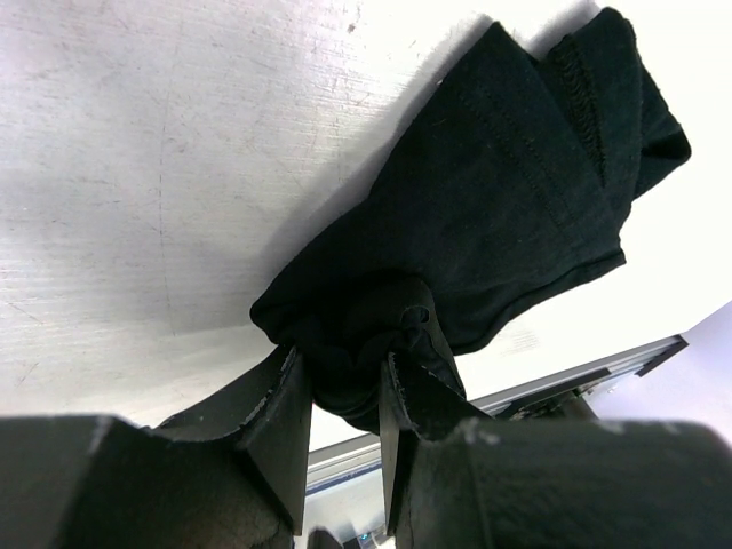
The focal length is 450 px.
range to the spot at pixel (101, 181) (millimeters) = 86
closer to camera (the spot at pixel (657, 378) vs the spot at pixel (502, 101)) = spot at pixel (502, 101)
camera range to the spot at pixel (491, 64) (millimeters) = 99
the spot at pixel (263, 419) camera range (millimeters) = 75
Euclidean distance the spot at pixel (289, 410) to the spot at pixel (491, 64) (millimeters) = 88
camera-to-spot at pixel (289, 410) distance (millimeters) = 97
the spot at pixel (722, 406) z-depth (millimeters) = 664
